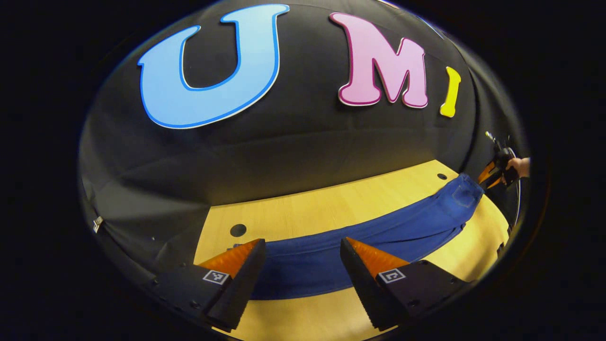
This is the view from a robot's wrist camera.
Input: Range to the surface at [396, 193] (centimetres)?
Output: 43.6
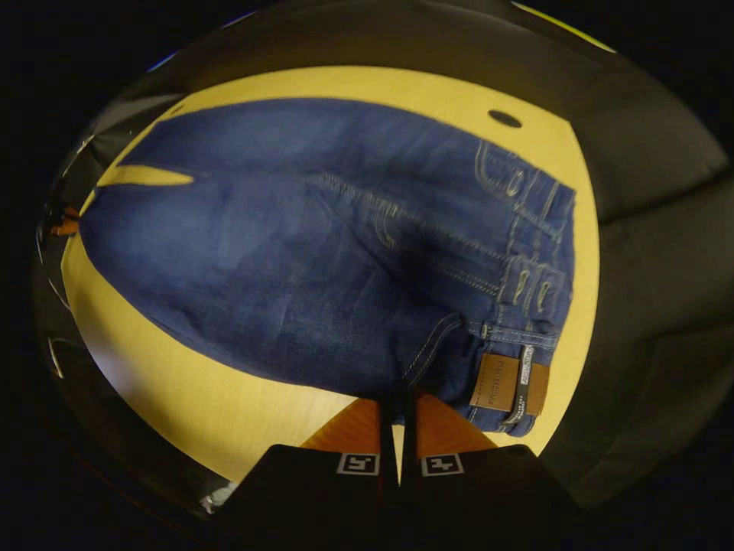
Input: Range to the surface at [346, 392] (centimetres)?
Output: 14.4
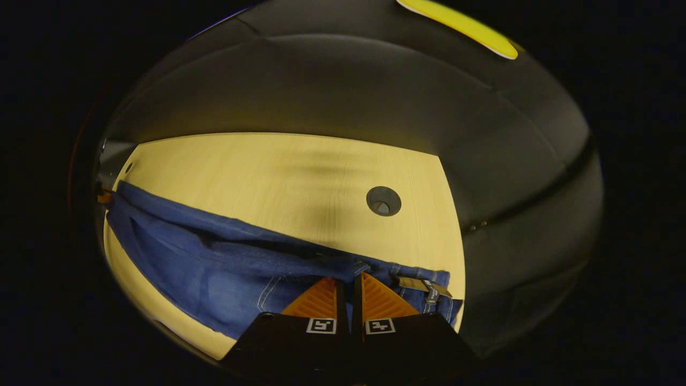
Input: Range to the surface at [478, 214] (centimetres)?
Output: 36.8
